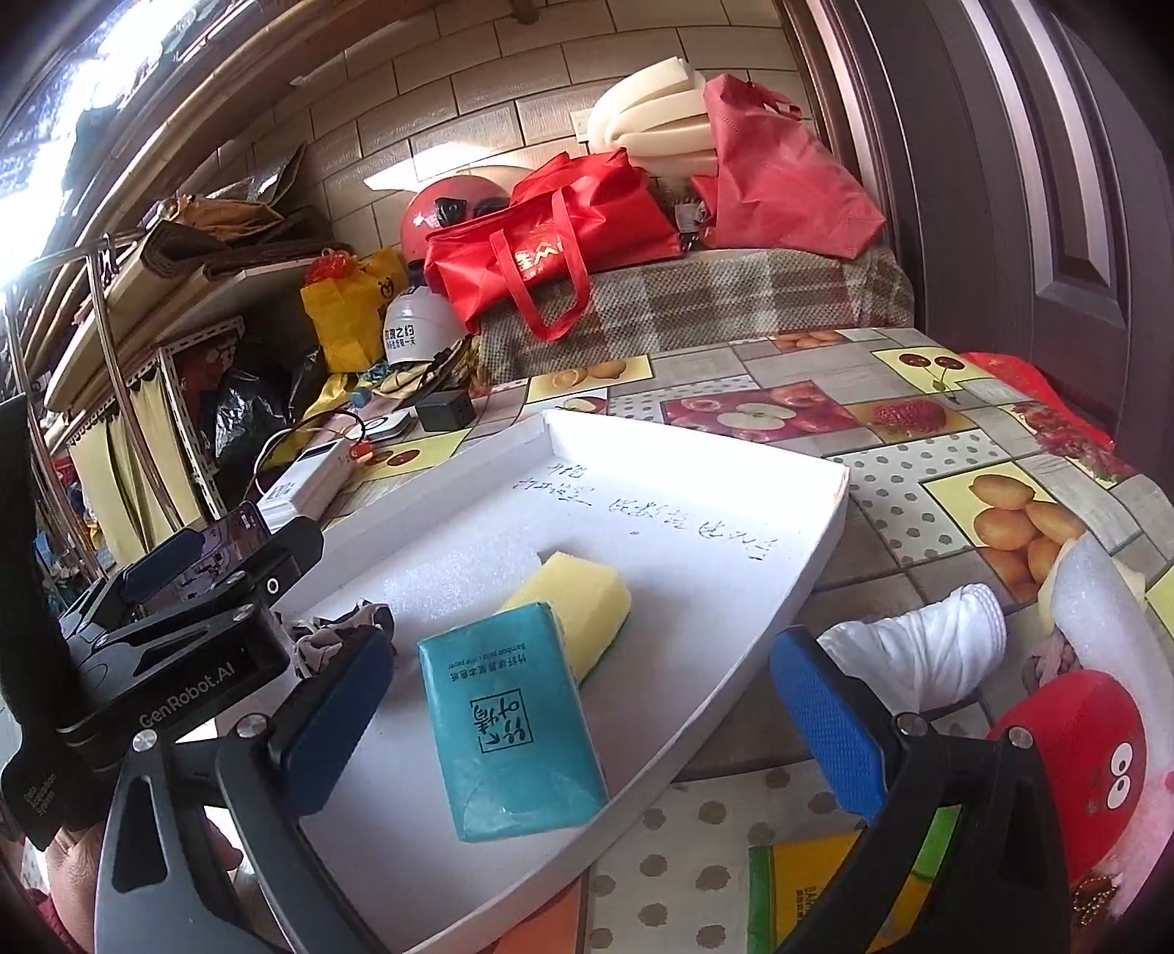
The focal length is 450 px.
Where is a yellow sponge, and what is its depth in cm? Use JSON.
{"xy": [588, 597], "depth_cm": 18.4}
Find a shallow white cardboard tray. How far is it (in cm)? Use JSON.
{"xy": [719, 531], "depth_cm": 24.8}
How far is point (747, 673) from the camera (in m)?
0.143
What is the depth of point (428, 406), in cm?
51.8
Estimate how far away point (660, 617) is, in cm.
20.4
